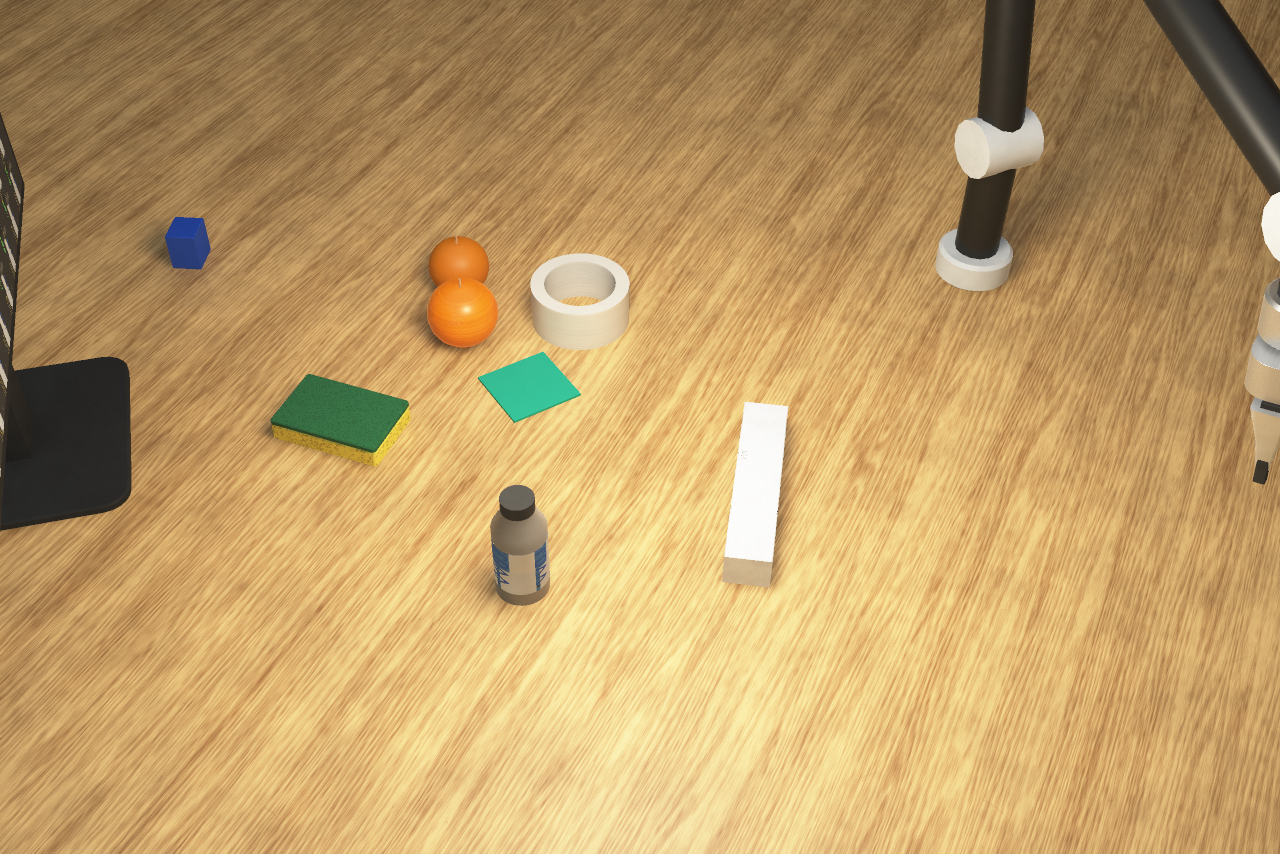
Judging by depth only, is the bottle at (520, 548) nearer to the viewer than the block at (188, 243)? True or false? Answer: True
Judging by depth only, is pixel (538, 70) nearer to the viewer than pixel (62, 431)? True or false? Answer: False
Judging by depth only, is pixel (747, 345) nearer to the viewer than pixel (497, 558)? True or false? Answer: False
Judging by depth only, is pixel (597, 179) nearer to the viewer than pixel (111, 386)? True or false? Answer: False
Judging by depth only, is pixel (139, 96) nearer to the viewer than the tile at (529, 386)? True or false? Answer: False
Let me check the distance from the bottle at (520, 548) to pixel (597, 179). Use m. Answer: 0.67
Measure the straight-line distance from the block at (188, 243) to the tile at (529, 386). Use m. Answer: 0.43
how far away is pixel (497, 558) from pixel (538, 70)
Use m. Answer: 0.91
